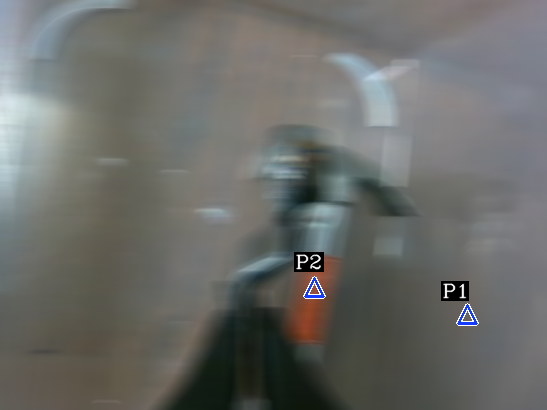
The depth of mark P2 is 16.2 centimeters.
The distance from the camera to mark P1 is 19.8 centimeters.
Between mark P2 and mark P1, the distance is 9.3 centimeters.
